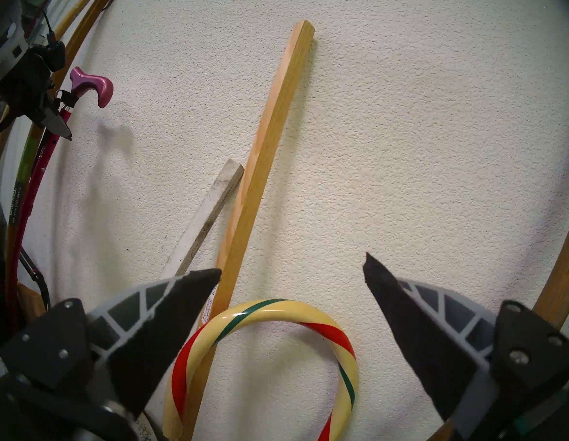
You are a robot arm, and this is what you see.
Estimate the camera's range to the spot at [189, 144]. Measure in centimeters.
It's about 31.6 centimeters away.
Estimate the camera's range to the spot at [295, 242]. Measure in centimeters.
It's about 27.7 centimeters away.
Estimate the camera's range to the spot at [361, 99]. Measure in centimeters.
It's about 24.6 centimeters away.
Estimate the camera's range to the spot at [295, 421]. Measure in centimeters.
It's about 28.6 centimeters away.
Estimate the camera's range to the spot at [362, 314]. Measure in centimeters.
It's about 25.7 centimeters away.
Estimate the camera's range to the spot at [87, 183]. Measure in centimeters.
It's about 39.1 centimeters away.
